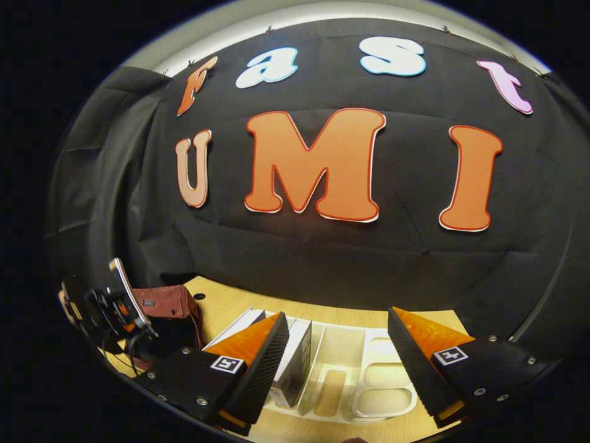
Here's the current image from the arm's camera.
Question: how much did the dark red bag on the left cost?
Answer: can't tell from the photo

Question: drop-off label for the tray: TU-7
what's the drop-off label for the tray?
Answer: TU-7

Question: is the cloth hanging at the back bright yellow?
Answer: no, it's black

Question: Along the viewing direction, how far away is pixel column 218, row 215?
Answer: 61.2 centimetres.

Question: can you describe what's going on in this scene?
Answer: a fisheye view looks past two black and orange gripper fingers toward a light wooden table with a pale compartmented tray on it. behind the table hangs a dark cloth with big colorful letters reading "fast umi". a dark red bag and some dark equipment sit off to the left.

Question: Find the real distance, not the image one, between pixel column 386, row 236 and the point located at column 171, row 304.
Answer: 66.7 centimetres.

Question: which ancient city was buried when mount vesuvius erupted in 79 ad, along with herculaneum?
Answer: pompeii

Question: Estimate the camera's range to pixel column 163, row 253.
Answer: 78.3 centimetres.

